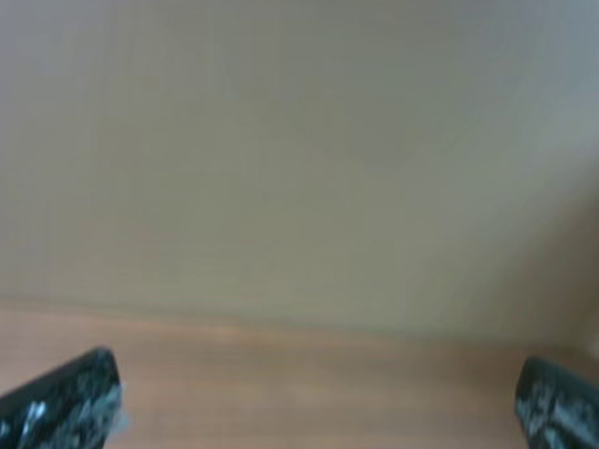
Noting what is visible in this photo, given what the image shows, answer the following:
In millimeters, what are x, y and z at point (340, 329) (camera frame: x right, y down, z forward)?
(83, 209, 830)

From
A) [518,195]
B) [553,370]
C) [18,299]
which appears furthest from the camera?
[518,195]

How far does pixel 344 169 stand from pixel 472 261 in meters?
0.34

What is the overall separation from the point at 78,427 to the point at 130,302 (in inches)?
27.27

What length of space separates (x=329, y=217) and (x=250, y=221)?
0.13 metres

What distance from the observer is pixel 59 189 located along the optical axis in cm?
62.4

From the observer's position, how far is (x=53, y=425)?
7.6 cm

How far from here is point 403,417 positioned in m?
0.65

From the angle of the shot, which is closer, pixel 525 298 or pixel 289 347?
pixel 289 347

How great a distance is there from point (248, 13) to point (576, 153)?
63.7 cm

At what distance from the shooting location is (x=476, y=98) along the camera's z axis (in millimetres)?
671

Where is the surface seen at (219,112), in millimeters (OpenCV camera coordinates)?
(-115, -163, 613)

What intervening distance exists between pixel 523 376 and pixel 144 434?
554mm

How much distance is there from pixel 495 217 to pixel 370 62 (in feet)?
1.29

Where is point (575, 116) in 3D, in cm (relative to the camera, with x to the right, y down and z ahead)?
(49.6, -19.5, 71.5)

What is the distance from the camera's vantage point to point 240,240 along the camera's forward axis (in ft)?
2.33

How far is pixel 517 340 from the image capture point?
0.94 metres

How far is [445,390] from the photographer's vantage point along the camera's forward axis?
2.411 feet

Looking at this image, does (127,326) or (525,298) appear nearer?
(127,326)

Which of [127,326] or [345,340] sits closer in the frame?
[127,326]

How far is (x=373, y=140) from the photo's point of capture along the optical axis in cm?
67.2

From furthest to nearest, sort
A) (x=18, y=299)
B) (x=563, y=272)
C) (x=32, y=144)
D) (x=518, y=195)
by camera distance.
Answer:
(x=563, y=272) → (x=518, y=195) → (x=18, y=299) → (x=32, y=144)

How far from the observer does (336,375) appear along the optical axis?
707 mm
